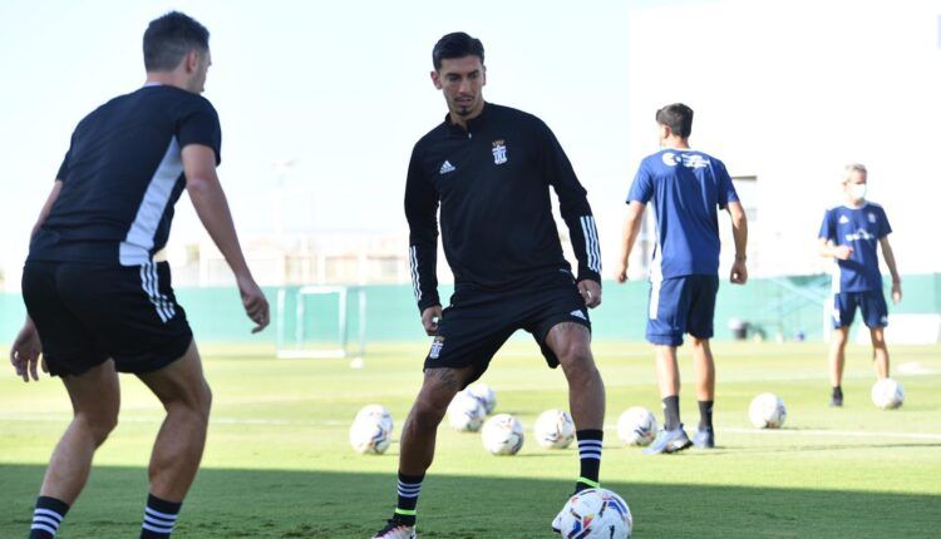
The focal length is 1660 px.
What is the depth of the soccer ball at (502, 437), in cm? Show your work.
Edges: (480, 435), (524, 435)
True size ~ 30.9 cm
Size in pixels = 524 - 480 = 44 px
Distance = focal length * true size / size in pixels = 1660 * 30.9 / 44 = 1165.8 cm
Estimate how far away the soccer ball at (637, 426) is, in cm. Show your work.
Edges: (616, 426), (658, 426)
True size ~ 31.0 cm
Size in pixels = 658 - 616 = 42 px
Distance = focal length * true size / size in pixels = 1660 * 31.0 / 42 = 1225.2 cm
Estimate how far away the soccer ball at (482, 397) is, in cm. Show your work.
Edges: (468, 386), (492, 412)
True size ~ 32.2 cm
Size in pixels = sqrt((492 - 468)**2 + (412 - 386)**2) = 35 px
Distance = focal length * true size / size in pixels = 1660 * 32.2 / 35 = 1527.2 cm
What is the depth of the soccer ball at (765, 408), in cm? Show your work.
Edges: (748, 410), (787, 410)
True size ~ 32.6 cm
Size in pixels = 787 - 748 = 39 px
Distance = focal length * true size / size in pixels = 1660 * 32.6 / 39 = 1387.6 cm
